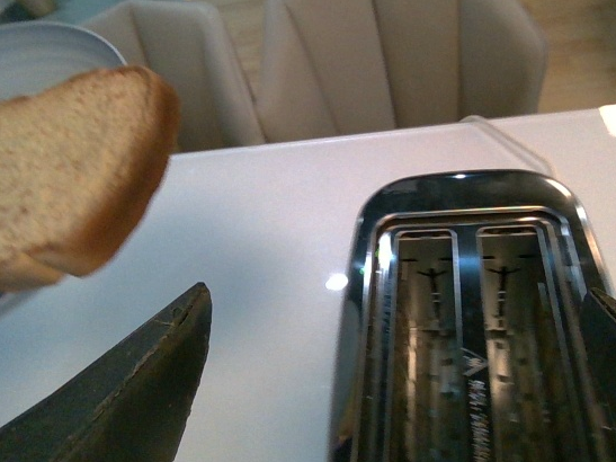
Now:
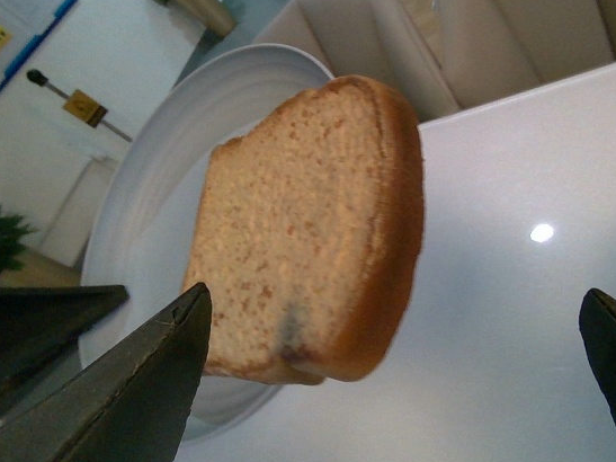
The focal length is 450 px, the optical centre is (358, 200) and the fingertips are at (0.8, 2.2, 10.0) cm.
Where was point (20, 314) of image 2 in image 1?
out of view
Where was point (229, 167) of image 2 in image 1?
[9, 119]
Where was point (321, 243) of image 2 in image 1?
[82, 174]
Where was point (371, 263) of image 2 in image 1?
[116, 185]
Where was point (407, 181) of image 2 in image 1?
[159, 141]
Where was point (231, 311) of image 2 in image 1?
out of view
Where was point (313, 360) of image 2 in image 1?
[54, 251]
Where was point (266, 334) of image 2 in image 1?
[14, 239]
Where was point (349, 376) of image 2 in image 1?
[82, 268]
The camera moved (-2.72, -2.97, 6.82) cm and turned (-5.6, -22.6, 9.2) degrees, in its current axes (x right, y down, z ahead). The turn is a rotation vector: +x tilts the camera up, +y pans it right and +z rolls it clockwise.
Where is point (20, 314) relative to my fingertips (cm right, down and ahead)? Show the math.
In image 1: out of view, so can't triangulate
Depth: about 23.4 cm
Right of the camera: about -17.8 cm
Down from the camera: about 6.0 cm
Offset = (right, down, depth) - fingertips = (-17.8, 6.0, 23.4) - (0.8, 2.2, 10.0) = (-18.6, 3.8, 13.4) cm
Between the fingers? no
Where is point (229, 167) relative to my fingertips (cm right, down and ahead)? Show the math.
In image 1: (9, 119)
Lens distortion: small
Without the rotation = (9, 119) rotated by (5.6, 22.6, -9.2) degrees = (223, 127)
Disparity in y = 127 - 167 = -40 px
Pixels from centre = 127 - 200 = -73 px
Depth = (focal length * move down - pixels from centre * move ahead) / disparity = (450 * (-2.97) - (-73) * 6.82) / (-40) = (-1336.5 - (-497.86)) / (-40) = -838.64 / (-40) = 21.0 cm
Right of the camera = (x - centre x) * depth / focal length = (229 - 358) * 21.0 / 450 = -6.0 cm
Down from the camera = (y - centre y) * depth / focal length = (167 - 200) * 21.0 / 450 = -1.5 cm
Offset = (right, down, depth) - fingertips = (-6.0, -1.5, 21.0) - (0.8, 2.2, 10.0) = (-6.8, -3.7, 11.0) cm
Between the fingers? no
